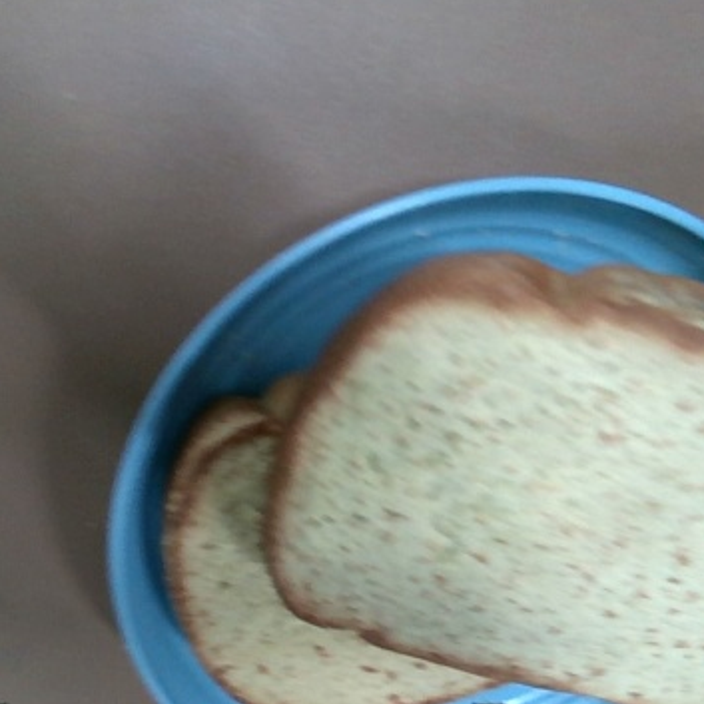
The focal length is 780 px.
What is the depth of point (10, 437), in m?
0.21
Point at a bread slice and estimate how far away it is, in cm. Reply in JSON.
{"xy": [601, 483], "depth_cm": 15.2}
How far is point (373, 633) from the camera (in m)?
0.18
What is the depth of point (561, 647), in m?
0.17
